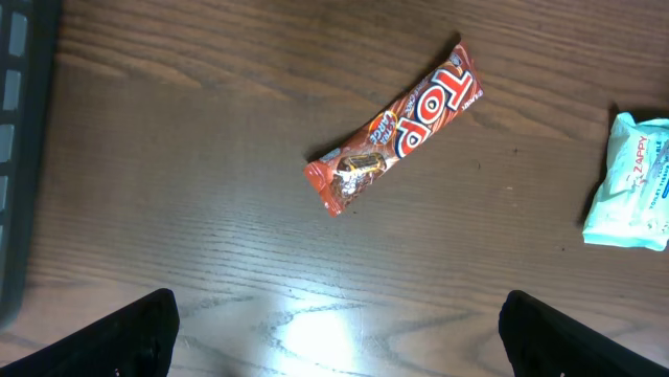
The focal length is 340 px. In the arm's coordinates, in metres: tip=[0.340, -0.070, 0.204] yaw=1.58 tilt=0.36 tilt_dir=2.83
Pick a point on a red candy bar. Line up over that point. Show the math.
Red candy bar: at (349, 168)
Going straight down, the gripper lands at: (307, 199)
Error right in the image ≈ 0.034 m
Error up in the image ≈ 0.031 m
Image right, in the arm's axes = (cos(yaw), sin(yaw)) = (cos(1.58), sin(1.58)) = (-0.009, 1.000)
Image up, in the arm's axes = (-sin(yaw), cos(yaw)) = (-1.000, -0.009)
Move = error right × image right + error up × image up = 0.034 × (-0.009, 1.000) + 0.031 × (-1.000, -0.009) = (-0.031, 0.034) m
Target = tip + move = (0.340, -0.070) + (-0.031, 0.034) = (0.309, -0.036) m
Distance to move = √((-0.031)² + 0.034²) = 0.046 m
Lined up before the move (within 0.02 m)? 0.046 ≥ 0.02, so no
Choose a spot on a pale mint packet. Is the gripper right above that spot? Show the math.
Pale mint packet: at (628, 216)
Going straight down, the gripper lands at: (307, 199)
Error right in the image ≈ 0.308 m
Error up in the image ≈ -0.016 m
Image right, in the arm's axes = (cos(yaw), sin(yaw)) = (cos(1.58), sin(1.58)) = (-0.009, 1.000)
Image up, in the arm's axes = (-sin(yaw), cos(yaw)) = (-1.000, -0.009)
Move = error right × image right + error up × image up = 0.308 × (-0.009, 1.000) + (-0.016) × (-1.000, -0.009) = (0.013, 0.308) m
Target = tip + move = (0.340, -0.070) + (0.013, 0.308) = (0.353, 0.238) m
Distance to move = √(0.013² + 0.308²) = 0.308 m
Lined up (within 0.02 m)? 0.308 ≥ 0.02, so no
